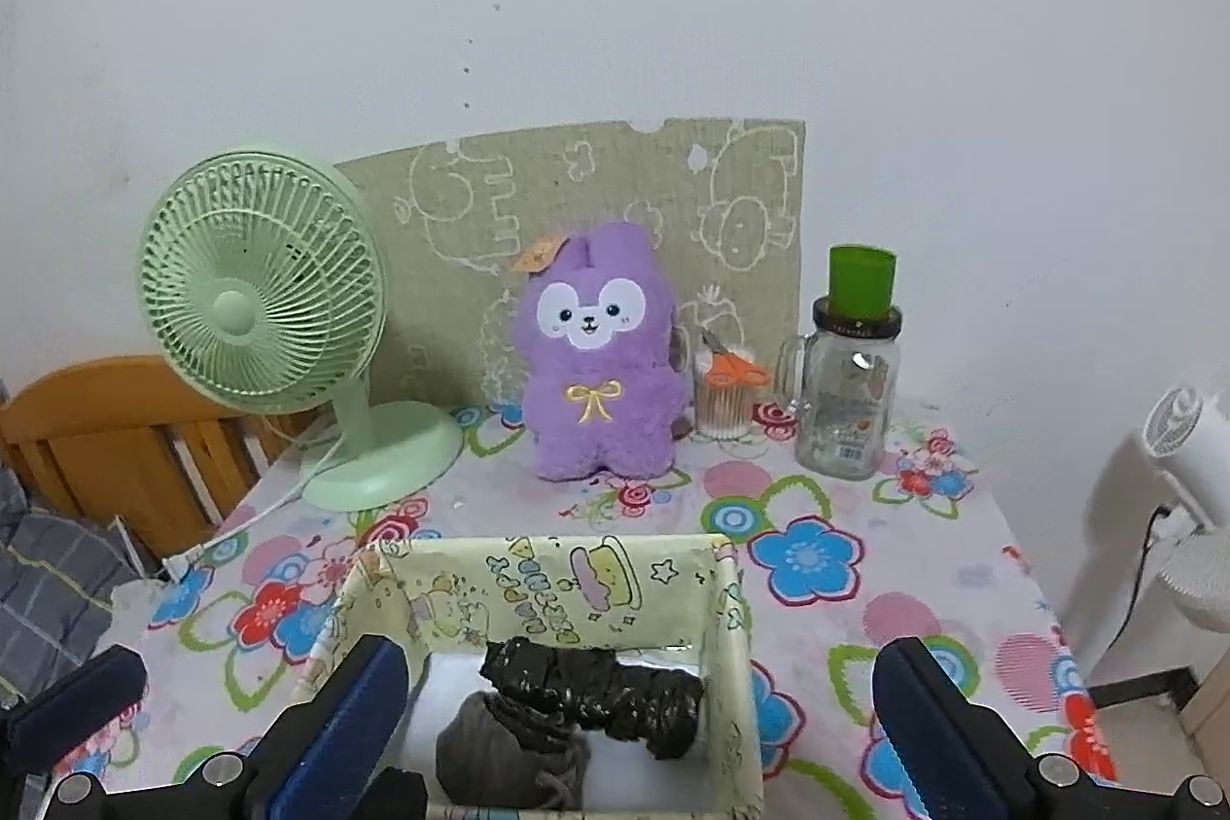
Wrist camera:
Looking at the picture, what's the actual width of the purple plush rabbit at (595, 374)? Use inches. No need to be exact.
5 inches.
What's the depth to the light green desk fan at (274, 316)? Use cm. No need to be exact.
35 centimeters.
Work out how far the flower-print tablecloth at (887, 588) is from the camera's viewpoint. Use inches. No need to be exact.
15 inches.
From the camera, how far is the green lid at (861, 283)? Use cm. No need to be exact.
41 centimeters.
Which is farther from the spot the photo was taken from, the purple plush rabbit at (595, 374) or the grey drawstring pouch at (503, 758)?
The purple plush rabbit.
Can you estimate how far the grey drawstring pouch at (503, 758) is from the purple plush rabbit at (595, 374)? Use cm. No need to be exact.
31 centimeters.
